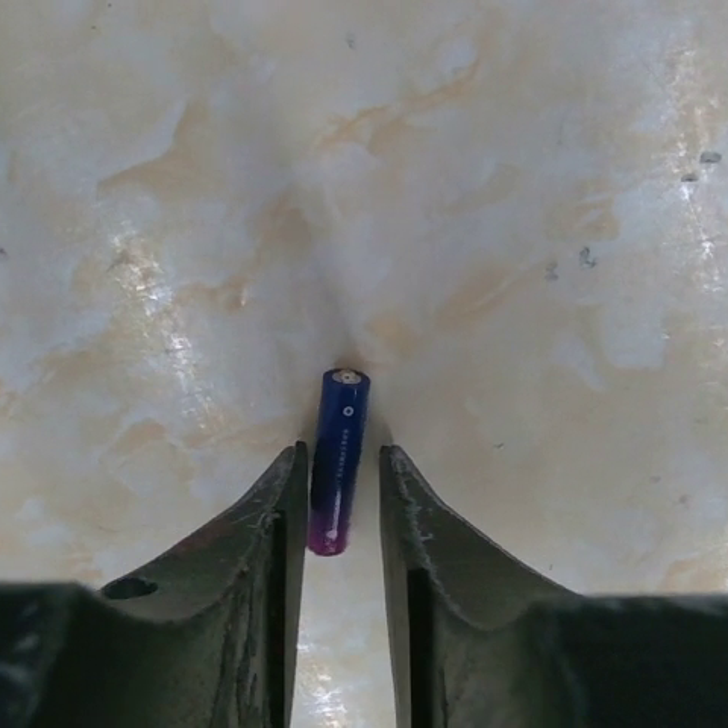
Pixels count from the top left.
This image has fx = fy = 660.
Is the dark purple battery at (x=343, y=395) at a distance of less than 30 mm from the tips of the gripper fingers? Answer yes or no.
Yes

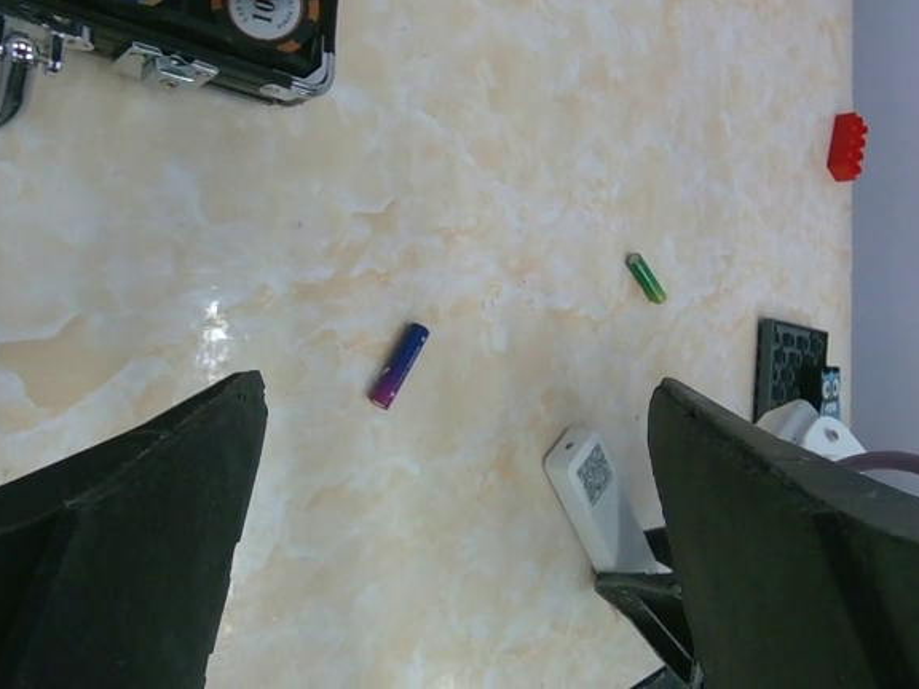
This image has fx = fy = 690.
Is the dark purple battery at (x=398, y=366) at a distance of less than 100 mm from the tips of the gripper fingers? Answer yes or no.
No

